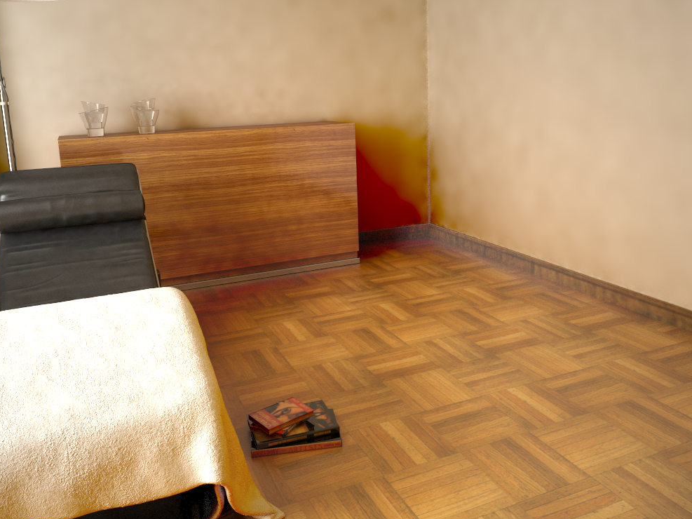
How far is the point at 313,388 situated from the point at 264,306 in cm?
97

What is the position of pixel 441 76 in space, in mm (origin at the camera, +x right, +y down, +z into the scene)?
(664, -1274, 4215)

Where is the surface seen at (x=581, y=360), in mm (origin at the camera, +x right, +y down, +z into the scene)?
(941, 399, 2524)

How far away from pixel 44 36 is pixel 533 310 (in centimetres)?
302

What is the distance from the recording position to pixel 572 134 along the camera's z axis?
3.19 metres

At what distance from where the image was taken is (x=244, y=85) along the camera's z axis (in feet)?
12.7

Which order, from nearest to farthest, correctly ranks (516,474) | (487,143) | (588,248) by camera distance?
(516,474) → (588,248) → (487,143)

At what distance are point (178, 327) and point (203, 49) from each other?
251cm

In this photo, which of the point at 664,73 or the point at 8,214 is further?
the point at 664,73

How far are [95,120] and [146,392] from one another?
220cm

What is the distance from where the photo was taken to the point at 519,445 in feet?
6.45

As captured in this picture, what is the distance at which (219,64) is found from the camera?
3.77 metres

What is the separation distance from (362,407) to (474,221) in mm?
2198

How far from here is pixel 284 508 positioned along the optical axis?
1722 mm

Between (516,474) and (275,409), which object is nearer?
(516,474)

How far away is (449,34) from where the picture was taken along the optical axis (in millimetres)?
4045

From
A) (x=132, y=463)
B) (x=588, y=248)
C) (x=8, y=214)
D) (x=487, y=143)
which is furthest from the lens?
(x=487, y=143)

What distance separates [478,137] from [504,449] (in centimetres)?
244

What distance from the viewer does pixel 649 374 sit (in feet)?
7.81

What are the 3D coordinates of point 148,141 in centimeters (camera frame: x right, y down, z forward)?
(-106, -64, 330)

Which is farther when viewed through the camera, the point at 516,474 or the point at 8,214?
the point at 8,214

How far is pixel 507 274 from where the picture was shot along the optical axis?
3.66m

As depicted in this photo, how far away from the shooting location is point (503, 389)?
2.31m
